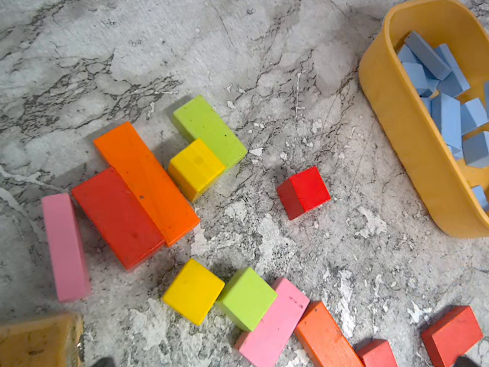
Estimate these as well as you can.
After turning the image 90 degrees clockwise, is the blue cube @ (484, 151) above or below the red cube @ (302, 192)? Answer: below
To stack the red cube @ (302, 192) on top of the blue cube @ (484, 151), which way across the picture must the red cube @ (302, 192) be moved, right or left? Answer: right
